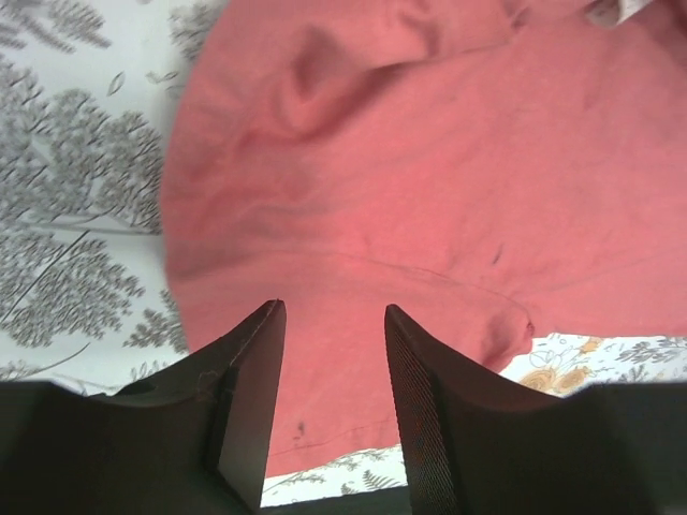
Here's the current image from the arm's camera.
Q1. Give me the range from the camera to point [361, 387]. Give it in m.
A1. 0.252 meters

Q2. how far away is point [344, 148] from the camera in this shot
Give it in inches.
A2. 6.4 inches

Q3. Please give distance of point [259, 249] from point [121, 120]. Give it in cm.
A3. 7.0 centimeters

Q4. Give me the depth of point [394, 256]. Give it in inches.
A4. 8.0 inches

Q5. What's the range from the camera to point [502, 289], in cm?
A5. 24.3 centimeters

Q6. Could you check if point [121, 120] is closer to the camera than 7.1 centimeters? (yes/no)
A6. no

